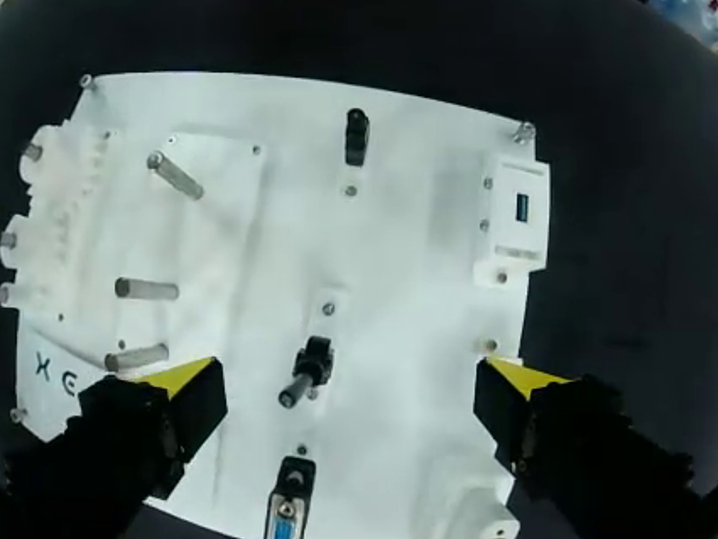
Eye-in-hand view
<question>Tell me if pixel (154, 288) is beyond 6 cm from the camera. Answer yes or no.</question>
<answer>yes</answer>
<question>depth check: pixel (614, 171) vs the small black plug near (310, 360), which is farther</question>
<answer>Pixel (614, 171) is further away.</answer>
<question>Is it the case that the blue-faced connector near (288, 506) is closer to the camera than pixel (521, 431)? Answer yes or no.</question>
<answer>no</answer>
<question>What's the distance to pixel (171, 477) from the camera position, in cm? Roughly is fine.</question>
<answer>Depth: 7 cm.</answer>
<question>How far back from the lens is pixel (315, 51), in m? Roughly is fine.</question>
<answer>It's about 0.17 m away.</answer>
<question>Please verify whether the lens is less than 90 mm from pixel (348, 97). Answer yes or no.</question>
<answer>no</answer>
